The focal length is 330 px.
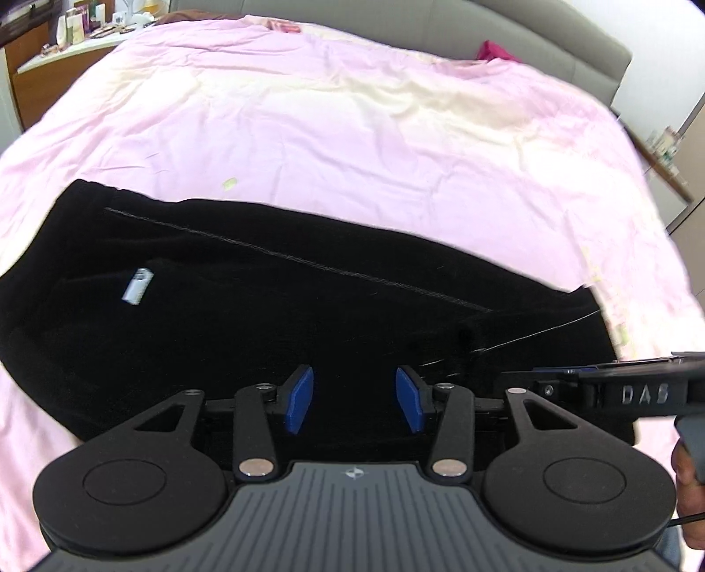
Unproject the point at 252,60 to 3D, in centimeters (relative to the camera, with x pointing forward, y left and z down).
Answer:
(54.0, 22.0, -50.3)

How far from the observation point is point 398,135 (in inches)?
19.10

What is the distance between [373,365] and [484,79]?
2.623ft

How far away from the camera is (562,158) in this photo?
62.6 centimetres

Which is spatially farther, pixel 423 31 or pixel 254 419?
pixel 423 31

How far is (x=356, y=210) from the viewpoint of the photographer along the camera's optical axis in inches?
15.05

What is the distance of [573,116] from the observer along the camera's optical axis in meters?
0.723

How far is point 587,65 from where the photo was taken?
0.836 meters

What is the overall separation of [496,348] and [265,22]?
1.014 m

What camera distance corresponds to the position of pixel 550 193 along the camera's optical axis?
53.5 cm

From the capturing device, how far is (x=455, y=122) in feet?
1.801

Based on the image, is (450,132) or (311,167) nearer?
(311,167)

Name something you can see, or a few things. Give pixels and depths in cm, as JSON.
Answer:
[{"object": "white tag", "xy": [138, 286], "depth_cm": 20.3}, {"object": "black pants", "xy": [264, 317], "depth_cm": 23.8}, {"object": "pink bed", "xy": [352, 132], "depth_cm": 46.3}]

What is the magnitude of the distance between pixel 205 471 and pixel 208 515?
13 mm

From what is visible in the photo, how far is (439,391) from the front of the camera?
10.1 centimetres

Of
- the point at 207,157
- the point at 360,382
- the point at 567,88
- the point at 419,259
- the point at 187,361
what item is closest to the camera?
the point at 187,361

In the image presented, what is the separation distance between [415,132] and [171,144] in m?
0.393

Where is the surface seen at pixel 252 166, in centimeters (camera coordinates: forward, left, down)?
(38.0, 13.2, -16.4)
